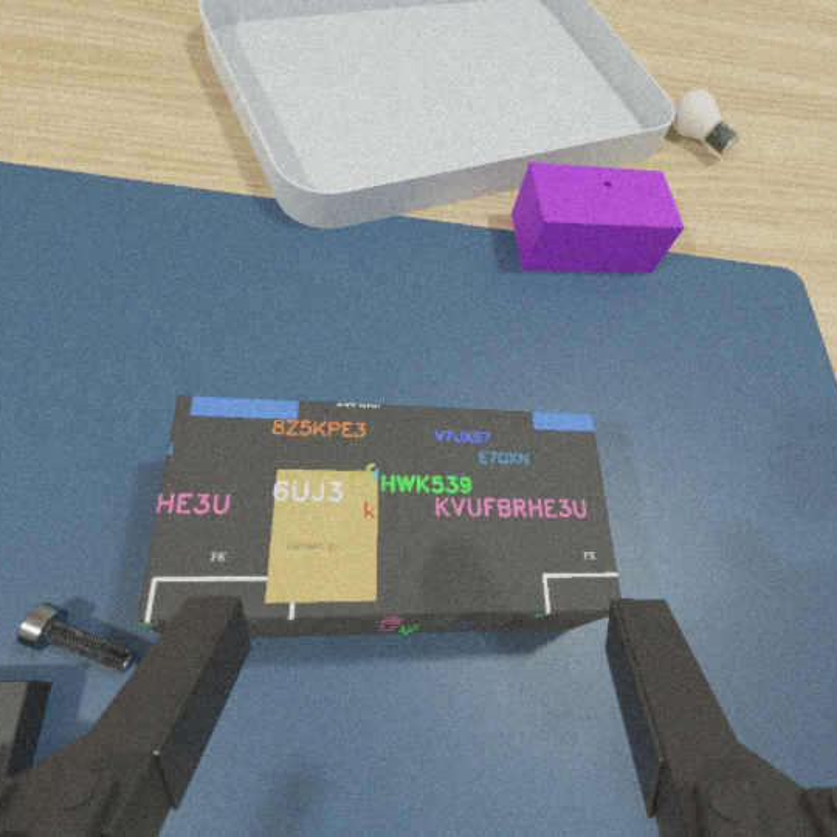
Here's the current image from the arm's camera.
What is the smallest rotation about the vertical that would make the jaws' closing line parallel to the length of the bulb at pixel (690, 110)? 49 degrees.
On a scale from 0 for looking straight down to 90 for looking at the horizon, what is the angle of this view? 27 degrees.
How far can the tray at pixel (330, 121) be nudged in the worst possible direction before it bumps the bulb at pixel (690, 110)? 0.4 inches.
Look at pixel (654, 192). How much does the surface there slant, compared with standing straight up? 90 degrees.
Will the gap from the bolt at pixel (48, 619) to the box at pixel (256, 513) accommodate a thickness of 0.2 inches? Yes.
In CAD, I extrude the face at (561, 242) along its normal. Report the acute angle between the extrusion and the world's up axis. 90 degrees.
